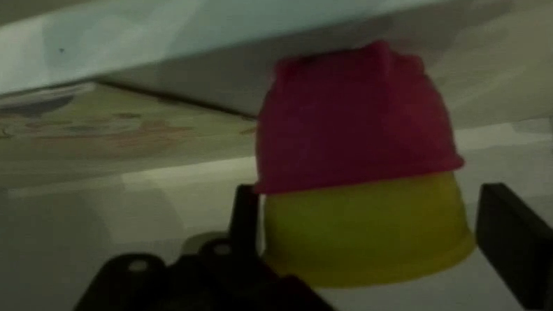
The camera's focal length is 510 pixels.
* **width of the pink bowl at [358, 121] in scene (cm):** 3.6
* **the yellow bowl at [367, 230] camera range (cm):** 13.1
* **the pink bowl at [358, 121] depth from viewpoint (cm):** 13.1
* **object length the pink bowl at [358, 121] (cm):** 5.3
